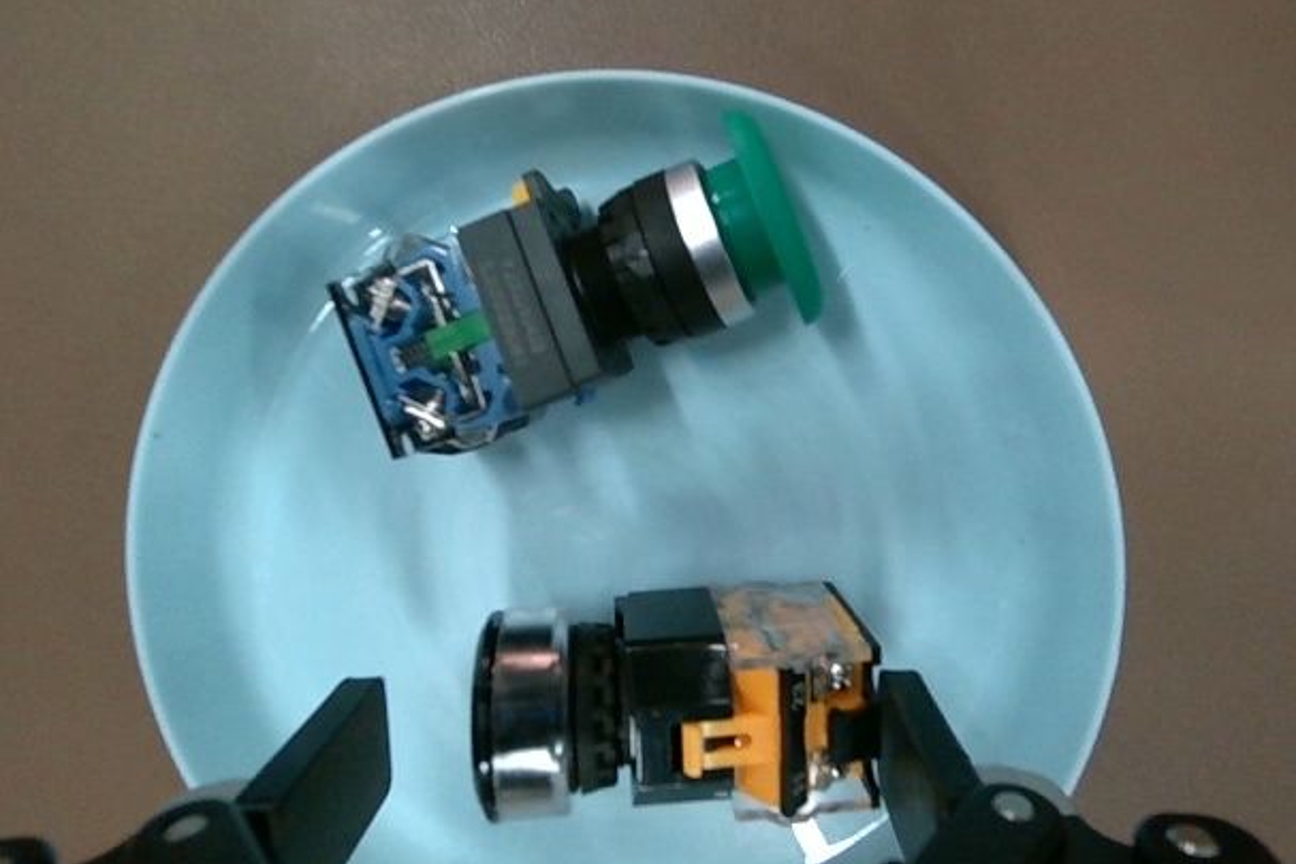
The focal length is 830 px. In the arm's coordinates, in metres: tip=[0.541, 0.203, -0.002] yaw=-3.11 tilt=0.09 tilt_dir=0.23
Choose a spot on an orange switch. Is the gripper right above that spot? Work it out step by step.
Orange switch: pixel (677, 709)
Spot straight below the gripper: (638, 690)
Gap right in the picture ≈ 0.011 m
Gap up in the picture ≈ 0.013 m, after correcting for the viewing angle (in raw pixels, the point is below the landing spot)
Picture right, in the arm's axes = (cos(yaw), sin(yaw)) = (cos(-3.11), sin(-3.11)) = (-1.000, -0.032)
Picture up, in the arm's axes = (-sin(yaw), cos(yaw)) = (0.032, -1.000)
Move = gap right · picture right + gap up · picture up = 0.011 · (-1.000, -0.032) + 0.013 · (0.032, -1.000) = (-0.011, -0.013) m
Target = tip + move = (0.541, 0.203) + (-0.011, -0.013) = (0.530, 0.190) m
Length of the move = √((-0.011)² + (-0.013)²) = 0.017 m
Lined up (within 0.02 m)? 0.017 < 0.02, so yes
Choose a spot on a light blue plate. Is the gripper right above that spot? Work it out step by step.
Light blue plate: pixel (257, 564)
Spot straight below the gripper: (638, 690)
Gap right in the picture ≈ -0.081 m
Gap up in the picture ≈ 0.024 m
Picture right, in the arm's axes = (cos(yaw), sin(yaw)) = (cos(-3.11), sin(-3.11)) = (-1.000, -0.032)
Picture up, in the arm's axes = (-sin(yaw), cos(yaw)) = (0.032, -1.000)
Move = gap right · picture right + gap up · picture up = -0.081 · (-1.000, -0.032) + 0.024 · (0.032, -1.000) = (0.082, -0.021) m
Target = tip + move = (0.541, 0.203) + (0.082, -0.021) = (0.623, 0.182) m
Length of the move = √(0.082² + (-0.021)²) = 0.085 m
Lined up (within 0.02 m)? 0.085 ≥ 0.02, so no
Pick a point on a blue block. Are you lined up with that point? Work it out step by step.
Blue block: pixel (601, 293)
Spot straight below the gripper: (638, 690)
Gap right in the picture ≈ -0.002 m
Gap up in the picture ≈ 0.079 m
Picture right, in the arm's axes = (cos(yaw), sin(yaw)) = (cos(-3.11), sin(-3.11)) = (-1.000, -0.032)
Picture up, in the arm's axes = (-sin(yaw), cos(yaw)) = (0.032, -1.000)
Move = gap right · picture right + gap up · picture up = -0.002 · (-1.000, -0.032) + 0.079 · (0.032, -1.000) = (0.005, -0.079) m
Target = tip + move = (0.541, 0.203) + (0.005, -0.079) = (0.546, 0.124) m
Length of the move = √(0.005² + (-0.079)²) = 0.079 m
Lined up (within 0.02 m)? 0.079 ≥ 0.02, so no
